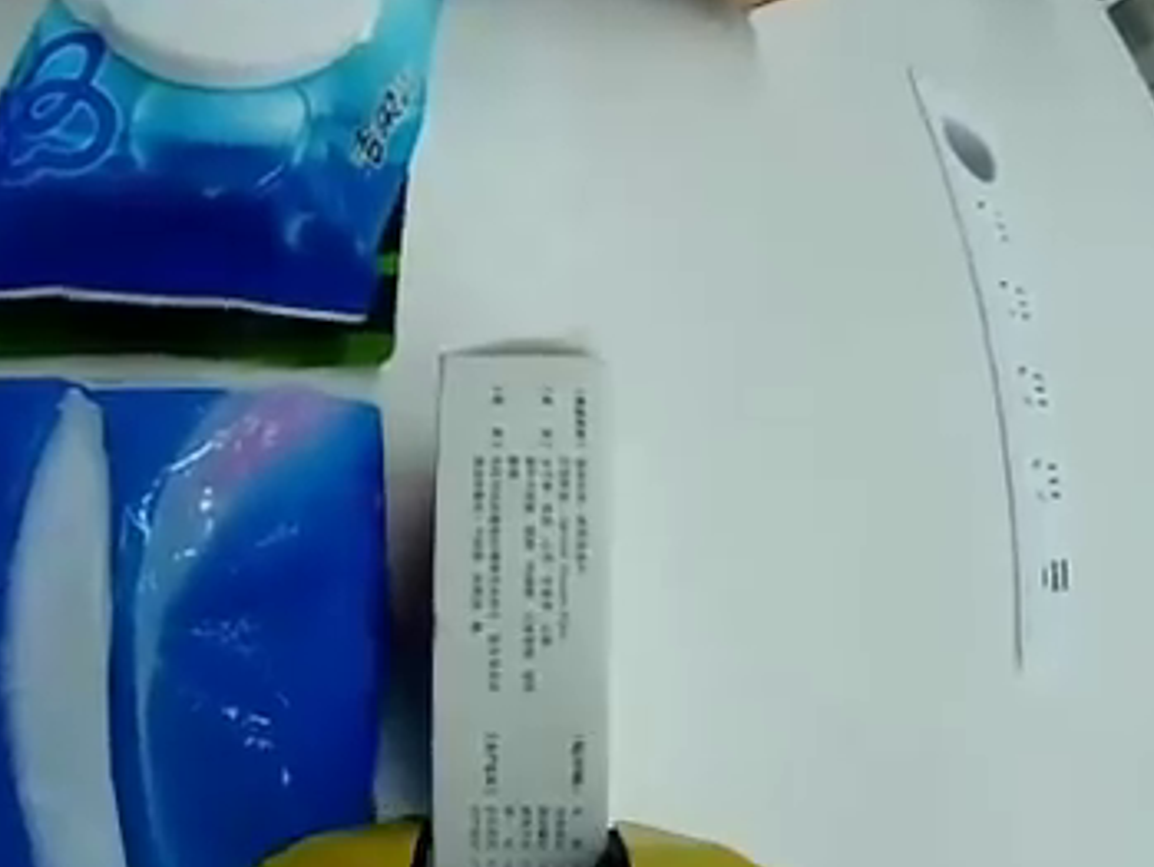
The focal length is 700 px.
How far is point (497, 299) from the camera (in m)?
0.181
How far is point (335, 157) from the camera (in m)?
0.120
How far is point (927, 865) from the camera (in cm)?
20.2
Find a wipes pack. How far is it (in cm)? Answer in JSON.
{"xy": [226, 77], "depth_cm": 10.2}
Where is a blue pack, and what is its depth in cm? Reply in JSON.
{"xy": [143, 673], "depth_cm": 9.1}
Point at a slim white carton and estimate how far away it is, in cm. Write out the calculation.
Location: (517, 706)
Endpoints: (434, 688), (606, 688)
Apparent size = 606 - 434 = 172 px
True size ≈ 2.6 cm
Distance = focal length * true size / apparent size = 700 * 2.6 / 172 = 10.6 cm
